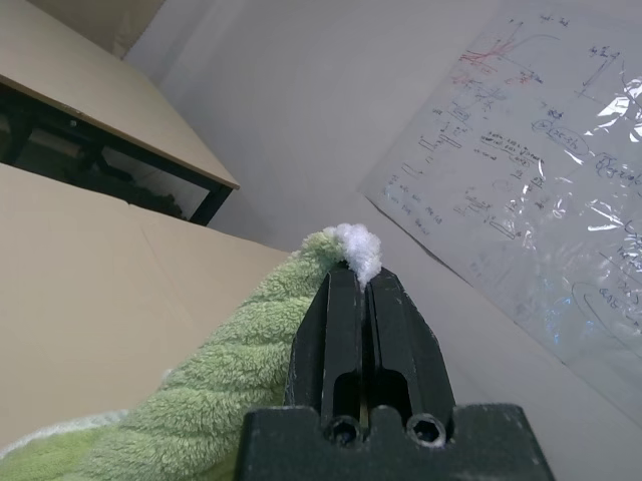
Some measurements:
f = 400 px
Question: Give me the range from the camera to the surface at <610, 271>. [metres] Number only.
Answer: 1.18

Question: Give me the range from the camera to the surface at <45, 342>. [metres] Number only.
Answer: 0.39

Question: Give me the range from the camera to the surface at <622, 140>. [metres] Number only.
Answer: 1.23

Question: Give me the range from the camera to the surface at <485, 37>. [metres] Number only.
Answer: 1.53

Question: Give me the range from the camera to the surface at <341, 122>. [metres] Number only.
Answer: 1.84

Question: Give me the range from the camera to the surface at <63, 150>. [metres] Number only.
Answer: 2.45

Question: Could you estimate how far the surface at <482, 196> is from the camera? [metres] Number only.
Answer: 1.43

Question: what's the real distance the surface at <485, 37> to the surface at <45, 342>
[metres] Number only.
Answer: 1.72

